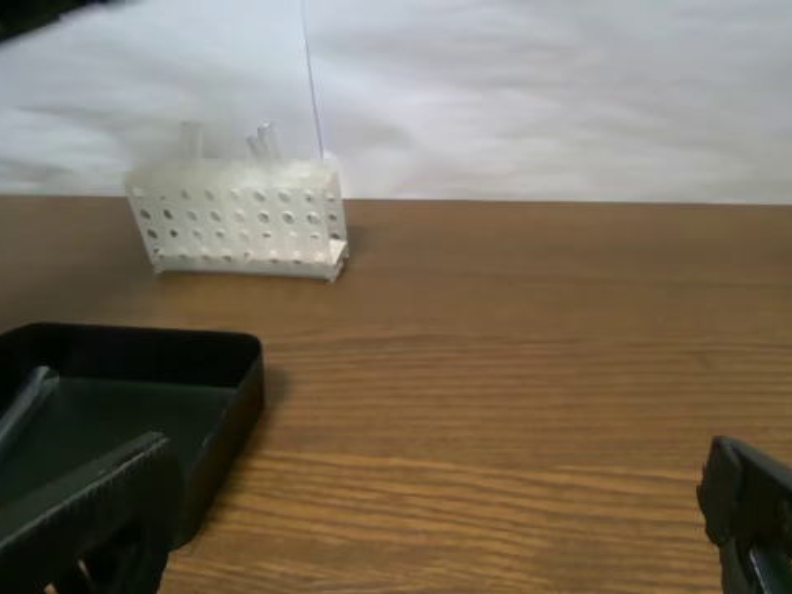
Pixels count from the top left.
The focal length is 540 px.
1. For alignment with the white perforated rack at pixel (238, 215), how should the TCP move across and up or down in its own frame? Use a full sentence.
The alignment correction needed for the white perforated rack at pixel (238, 215) in the tool frame is 17.9 centimetres left and 7.9 centimetres down.
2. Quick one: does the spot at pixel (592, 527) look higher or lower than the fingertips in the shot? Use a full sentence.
The spot at pixel (592, 527) is lower in the shot.
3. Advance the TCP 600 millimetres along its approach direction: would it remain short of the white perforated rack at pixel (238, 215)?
No.
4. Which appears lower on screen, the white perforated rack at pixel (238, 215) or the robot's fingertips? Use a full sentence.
The robot's fingertips are lower in the camera image.
